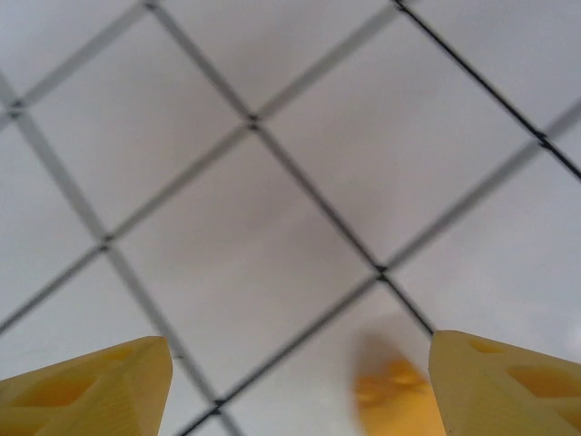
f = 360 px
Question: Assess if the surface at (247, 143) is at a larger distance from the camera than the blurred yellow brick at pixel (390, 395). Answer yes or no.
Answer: Yes.

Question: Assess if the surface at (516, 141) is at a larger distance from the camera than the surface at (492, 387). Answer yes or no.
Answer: Yes.

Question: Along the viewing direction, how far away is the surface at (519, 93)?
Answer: 174 mm.

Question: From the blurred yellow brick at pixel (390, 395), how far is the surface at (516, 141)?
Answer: 131 mm.

